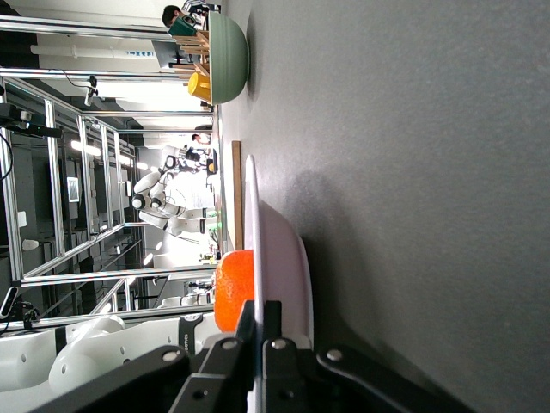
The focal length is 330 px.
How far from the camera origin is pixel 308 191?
0.22 m

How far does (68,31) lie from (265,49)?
1331mm

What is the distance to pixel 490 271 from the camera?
0.08 meters

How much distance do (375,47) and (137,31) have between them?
151.0 centimetres

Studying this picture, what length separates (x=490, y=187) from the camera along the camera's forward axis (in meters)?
0.08

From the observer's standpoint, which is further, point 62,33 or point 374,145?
point 62,33

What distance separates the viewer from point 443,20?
0.297ft

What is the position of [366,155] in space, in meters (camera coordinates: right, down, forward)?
(0.037, -0.022, 0.137)

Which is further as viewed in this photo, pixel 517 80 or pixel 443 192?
pixel 443 192

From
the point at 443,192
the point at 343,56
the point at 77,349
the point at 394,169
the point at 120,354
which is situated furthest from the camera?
the point at 120,354

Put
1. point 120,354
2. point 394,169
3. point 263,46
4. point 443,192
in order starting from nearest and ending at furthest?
1. point 443,192
2. point 394,169
3. point 263,46
4. point 120,354

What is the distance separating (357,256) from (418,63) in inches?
3.26

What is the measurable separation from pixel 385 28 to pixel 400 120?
0.118ft

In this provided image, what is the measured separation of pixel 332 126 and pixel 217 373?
0.13 metres

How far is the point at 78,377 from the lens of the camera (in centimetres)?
63.5

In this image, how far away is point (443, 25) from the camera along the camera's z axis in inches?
3.57

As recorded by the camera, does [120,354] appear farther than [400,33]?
Yes

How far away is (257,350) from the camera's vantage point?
0.448ft

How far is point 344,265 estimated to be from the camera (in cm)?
16.5

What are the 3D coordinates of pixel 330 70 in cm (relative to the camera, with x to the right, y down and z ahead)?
(2.7, -7.1, 17.2)

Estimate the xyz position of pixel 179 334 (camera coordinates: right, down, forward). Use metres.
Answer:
(-0.227, 0.292, 0.764)

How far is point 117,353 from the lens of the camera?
2.296 ft

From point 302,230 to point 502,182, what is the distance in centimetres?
16.4
